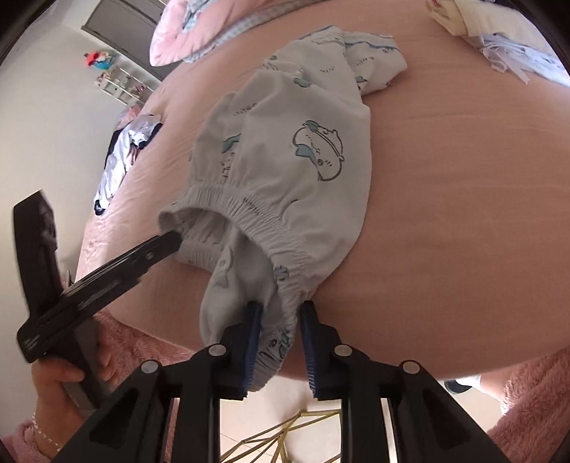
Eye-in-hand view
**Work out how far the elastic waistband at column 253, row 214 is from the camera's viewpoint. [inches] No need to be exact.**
5 in

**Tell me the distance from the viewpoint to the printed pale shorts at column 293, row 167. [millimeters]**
123 mm

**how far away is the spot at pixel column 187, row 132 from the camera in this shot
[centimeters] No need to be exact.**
36 cm

